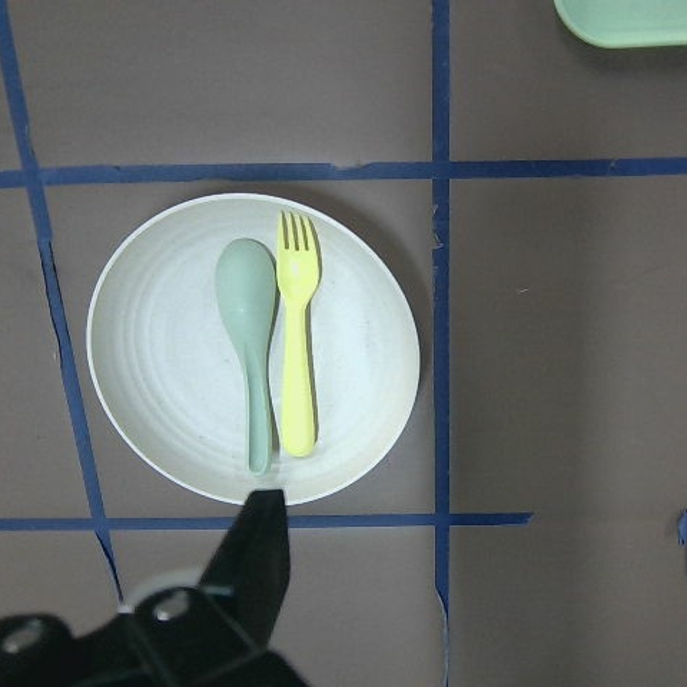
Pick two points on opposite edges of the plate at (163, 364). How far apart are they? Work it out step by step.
Physical span ≈ 19.7 cm
Edges: (88, 348), (418, 348)
Apparent span = 418 − 88 = 330 px
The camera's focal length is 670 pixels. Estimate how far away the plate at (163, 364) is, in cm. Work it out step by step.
Distance = focal length × physical span / apparent span = 670 × 19.7 / 330 = 40.0 cm
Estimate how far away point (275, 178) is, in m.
0.395
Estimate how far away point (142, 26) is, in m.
0.367
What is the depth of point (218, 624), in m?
0.095
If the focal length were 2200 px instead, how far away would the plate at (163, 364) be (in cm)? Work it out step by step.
Distance = focal length × physical span / apparent span = 2200 × 19.7 / 330 = 131.3 cm
